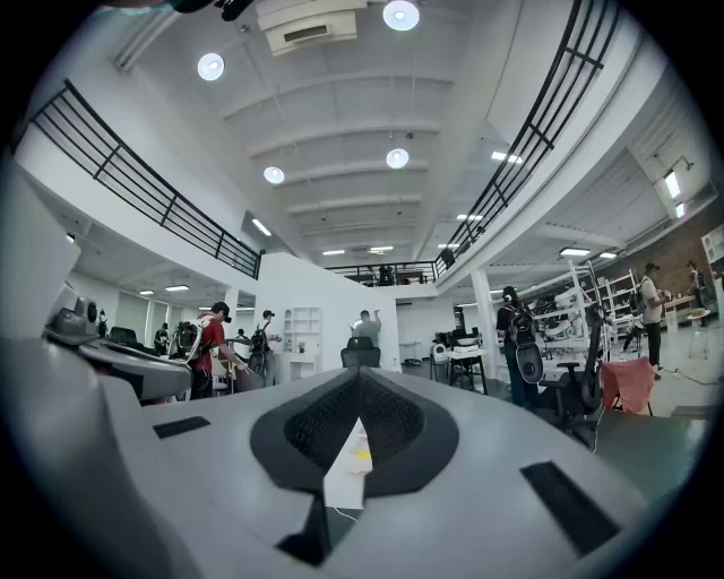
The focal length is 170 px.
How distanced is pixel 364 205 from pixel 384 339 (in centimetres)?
487.5

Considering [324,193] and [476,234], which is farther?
[324,193]

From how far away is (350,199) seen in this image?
5967mm

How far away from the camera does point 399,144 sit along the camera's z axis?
4.022m

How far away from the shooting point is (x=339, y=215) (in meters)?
6.586

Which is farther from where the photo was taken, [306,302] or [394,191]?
[394,191]

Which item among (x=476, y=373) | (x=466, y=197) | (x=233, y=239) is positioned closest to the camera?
(x=476, y=373)

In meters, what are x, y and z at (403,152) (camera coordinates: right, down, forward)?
(0.913, -2.944, 3.143)

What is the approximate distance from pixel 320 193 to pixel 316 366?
5.555 m

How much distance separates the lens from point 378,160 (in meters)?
4.536

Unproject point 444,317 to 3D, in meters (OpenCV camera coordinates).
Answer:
(2.984, 1.134, 5.804)

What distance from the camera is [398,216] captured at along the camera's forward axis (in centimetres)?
675.7

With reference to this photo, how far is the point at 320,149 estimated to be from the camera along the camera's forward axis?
408.3 centimetres

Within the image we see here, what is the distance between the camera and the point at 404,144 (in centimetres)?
401.5

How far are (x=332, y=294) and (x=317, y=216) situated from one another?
390.5 centimetres

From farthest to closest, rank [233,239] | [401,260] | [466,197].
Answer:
[401,260] > [466,197] > [233,239]

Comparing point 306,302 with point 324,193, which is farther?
point 324,193

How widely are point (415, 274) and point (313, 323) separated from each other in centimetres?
385.5

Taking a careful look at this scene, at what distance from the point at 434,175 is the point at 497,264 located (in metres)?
3.329

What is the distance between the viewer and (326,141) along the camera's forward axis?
387.5 cm

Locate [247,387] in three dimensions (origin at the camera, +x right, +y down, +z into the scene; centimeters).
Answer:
(-131.1, 116.3, 157.6)

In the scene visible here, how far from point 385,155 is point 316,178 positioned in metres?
2.311

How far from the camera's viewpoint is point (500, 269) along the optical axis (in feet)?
11.798
